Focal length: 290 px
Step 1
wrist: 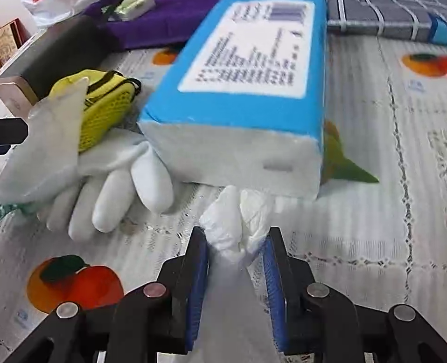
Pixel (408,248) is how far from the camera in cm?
About 12.8 cm.
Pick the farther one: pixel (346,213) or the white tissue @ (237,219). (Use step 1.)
Pixel (346,213).
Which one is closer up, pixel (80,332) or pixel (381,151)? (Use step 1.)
Pixel (80,332).
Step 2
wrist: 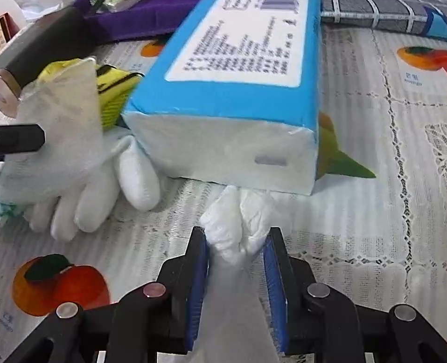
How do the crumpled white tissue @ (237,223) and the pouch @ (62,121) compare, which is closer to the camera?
The crumpled white tissue.
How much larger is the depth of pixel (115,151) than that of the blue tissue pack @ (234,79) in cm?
About 3.3 cm.
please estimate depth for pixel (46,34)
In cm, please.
About 22.3 cm.
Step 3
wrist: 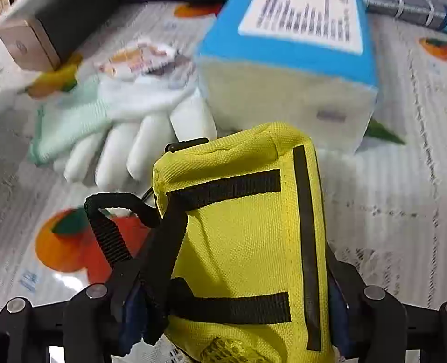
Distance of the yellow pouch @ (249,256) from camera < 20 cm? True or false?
True.
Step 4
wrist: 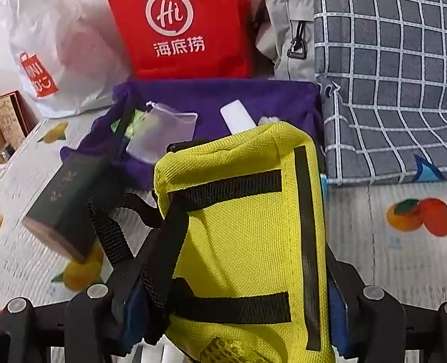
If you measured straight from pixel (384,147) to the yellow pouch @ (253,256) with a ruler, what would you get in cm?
About 28.6 cm.
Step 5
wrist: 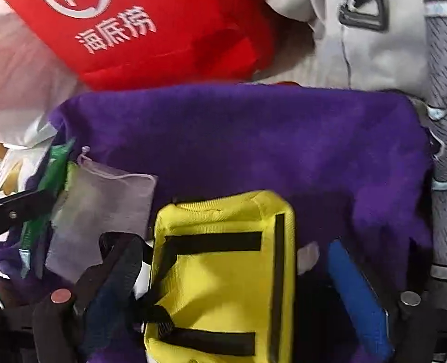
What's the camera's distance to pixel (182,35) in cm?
About 20.3 cm.
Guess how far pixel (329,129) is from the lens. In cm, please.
About 16.4 cm.
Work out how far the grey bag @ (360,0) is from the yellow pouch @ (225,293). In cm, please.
About 17.5 cm.
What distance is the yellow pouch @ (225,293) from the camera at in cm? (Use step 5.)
About 11.1 cm.
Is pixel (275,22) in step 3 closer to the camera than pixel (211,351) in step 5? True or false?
False.
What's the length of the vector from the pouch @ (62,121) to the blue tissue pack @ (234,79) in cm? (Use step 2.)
About 11.8 cm.
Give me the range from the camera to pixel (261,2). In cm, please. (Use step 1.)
About 18.5 cm.
